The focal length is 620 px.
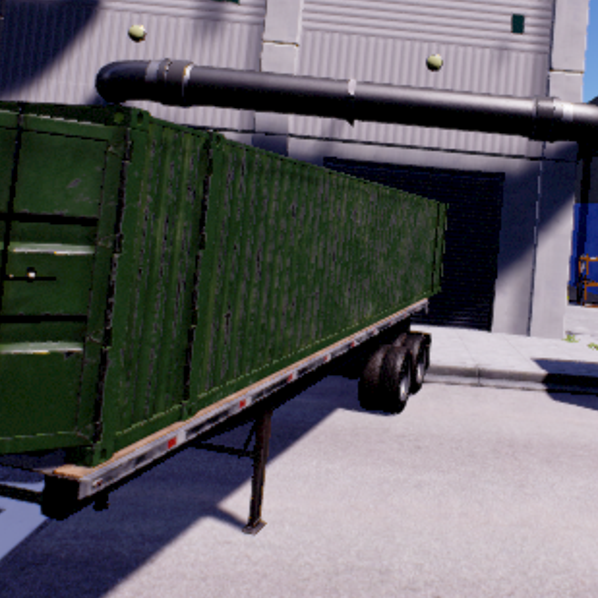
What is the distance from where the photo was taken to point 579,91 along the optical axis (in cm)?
1544

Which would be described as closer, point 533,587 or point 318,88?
point 533,587

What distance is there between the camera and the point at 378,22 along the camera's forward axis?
16.2 meters

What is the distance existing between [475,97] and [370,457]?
10.1m

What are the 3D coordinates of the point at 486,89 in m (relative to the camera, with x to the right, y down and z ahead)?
(5.19, -5.81, 16.01)

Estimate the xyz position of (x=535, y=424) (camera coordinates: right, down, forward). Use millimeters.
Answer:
(3873, 2034, 10048)

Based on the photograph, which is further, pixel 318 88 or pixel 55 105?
pixel 318 88

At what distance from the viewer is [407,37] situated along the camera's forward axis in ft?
53.0

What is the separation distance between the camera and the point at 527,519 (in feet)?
22.6

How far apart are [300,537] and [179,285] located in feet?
10.3

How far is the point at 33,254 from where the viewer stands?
3879mm

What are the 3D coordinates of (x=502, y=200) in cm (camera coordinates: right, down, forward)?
(562, -271, 1630)

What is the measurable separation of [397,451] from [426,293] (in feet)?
17.4

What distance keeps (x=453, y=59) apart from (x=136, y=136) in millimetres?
14348

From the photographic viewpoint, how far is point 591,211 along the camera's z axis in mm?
33859

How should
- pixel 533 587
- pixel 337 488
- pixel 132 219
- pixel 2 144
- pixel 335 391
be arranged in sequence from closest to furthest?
pixel 2 144
pixel 132 219
pixel 533 587
pixel 337 488
pixel 335 391

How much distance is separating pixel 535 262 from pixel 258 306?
487 inches

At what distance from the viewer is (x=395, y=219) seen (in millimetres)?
10190

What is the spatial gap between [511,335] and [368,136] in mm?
6759

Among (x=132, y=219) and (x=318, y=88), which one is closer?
(x=132, y=219)

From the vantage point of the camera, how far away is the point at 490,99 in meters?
14.7

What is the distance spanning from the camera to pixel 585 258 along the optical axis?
26.0 meters

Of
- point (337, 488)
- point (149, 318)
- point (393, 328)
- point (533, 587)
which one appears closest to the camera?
point (149, 318)
